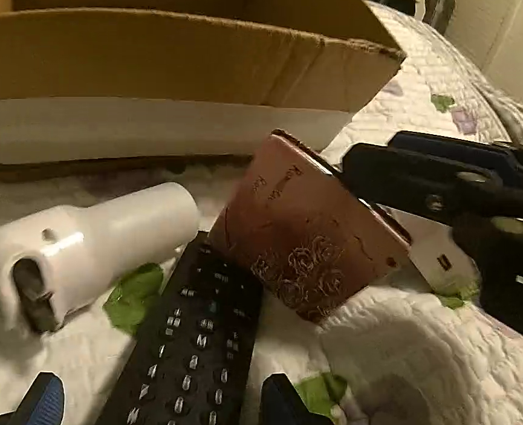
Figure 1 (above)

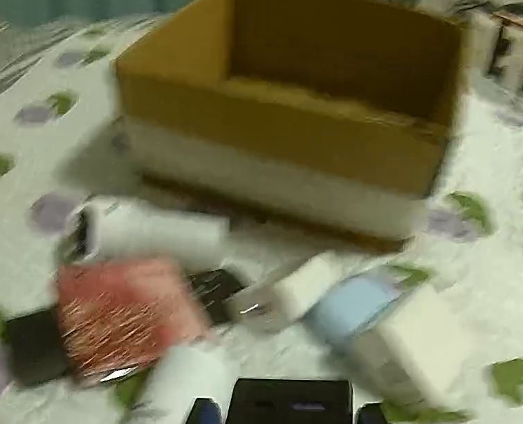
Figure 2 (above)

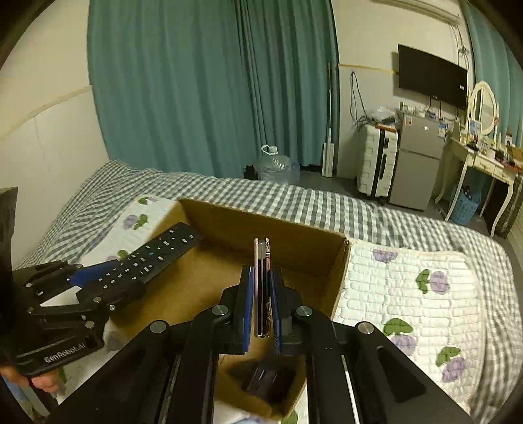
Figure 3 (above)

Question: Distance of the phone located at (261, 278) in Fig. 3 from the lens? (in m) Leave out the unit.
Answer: 0.115

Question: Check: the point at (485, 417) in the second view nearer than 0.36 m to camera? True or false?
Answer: True.

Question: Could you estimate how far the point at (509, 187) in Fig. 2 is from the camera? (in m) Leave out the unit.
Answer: 0.342

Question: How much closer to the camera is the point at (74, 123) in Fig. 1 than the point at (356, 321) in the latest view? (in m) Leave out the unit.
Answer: 0.080

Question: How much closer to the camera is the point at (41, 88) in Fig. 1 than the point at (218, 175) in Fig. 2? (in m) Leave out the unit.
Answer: 0.157

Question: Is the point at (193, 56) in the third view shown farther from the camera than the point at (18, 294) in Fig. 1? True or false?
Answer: True.

